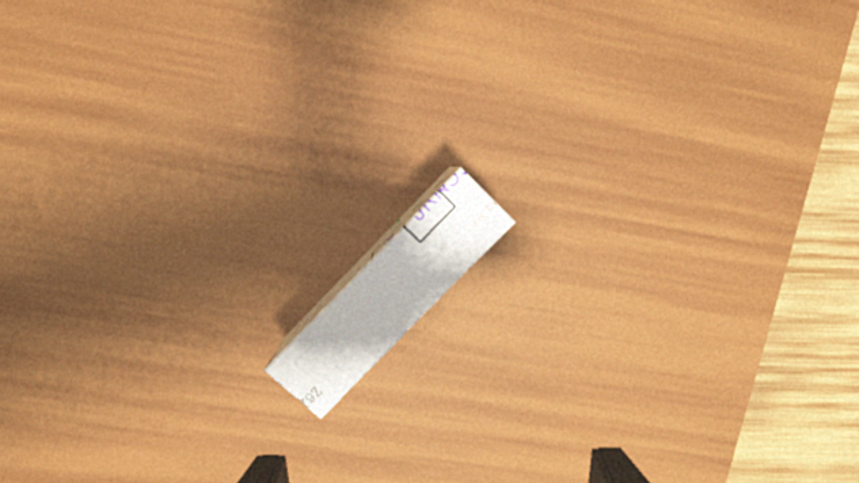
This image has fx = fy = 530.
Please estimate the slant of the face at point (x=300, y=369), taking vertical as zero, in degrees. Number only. 90
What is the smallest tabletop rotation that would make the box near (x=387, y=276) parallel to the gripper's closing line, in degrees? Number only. 44
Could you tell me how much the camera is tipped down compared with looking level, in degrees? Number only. 81
